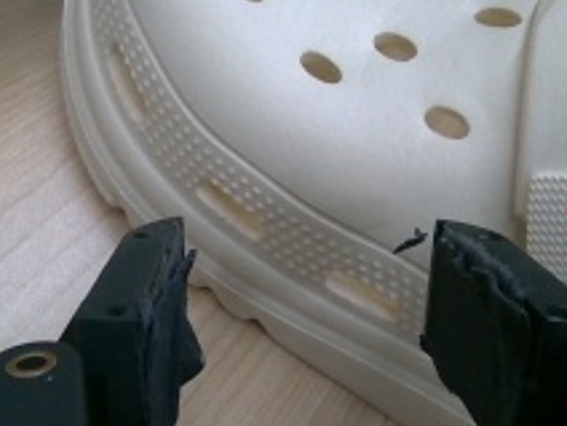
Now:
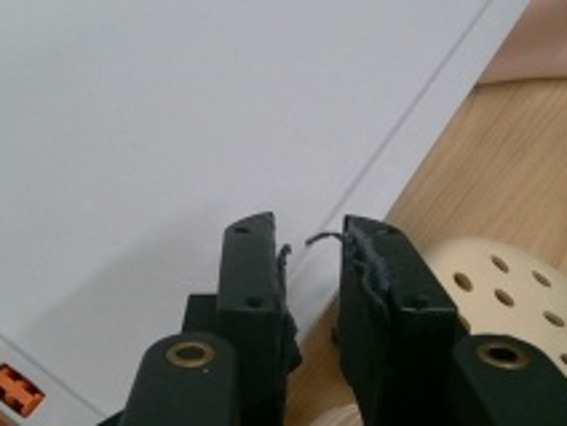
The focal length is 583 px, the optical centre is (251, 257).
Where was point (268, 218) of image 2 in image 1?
on the gripper
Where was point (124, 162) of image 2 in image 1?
out of view
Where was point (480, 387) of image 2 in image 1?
on the gripper
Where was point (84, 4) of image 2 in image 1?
out of view
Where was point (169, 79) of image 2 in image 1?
out of view
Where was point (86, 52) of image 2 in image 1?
out of view
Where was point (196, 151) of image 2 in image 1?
out of view
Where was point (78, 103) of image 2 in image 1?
out of view
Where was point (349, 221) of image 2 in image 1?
on the gripper
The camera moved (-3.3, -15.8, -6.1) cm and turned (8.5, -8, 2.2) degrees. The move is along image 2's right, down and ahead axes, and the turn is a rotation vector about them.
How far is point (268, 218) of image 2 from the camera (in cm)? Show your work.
In image 1: it moves with the camera, so can't triangulate
Depth by eye ≈ 10.0 cm
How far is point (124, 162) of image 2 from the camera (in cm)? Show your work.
In image 1: out of view, so can't triangulate
Depth by eye ≈ 12.6 cm
